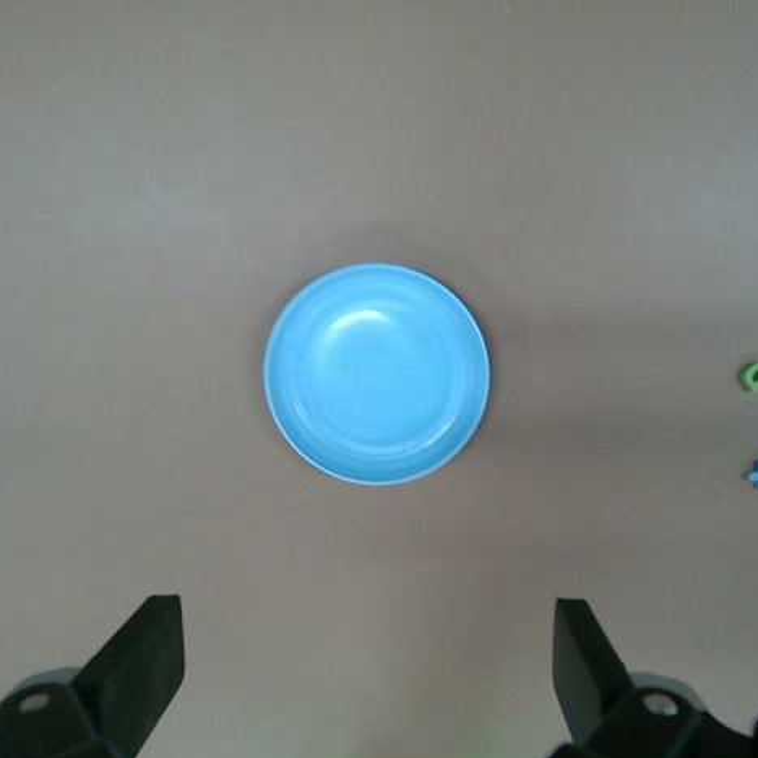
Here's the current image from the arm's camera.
The axial distance from the jaws to the bright blue round plate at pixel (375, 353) is 42.0 centimeters.
In image space, the end effector points at the bright blue round plate after moving up.
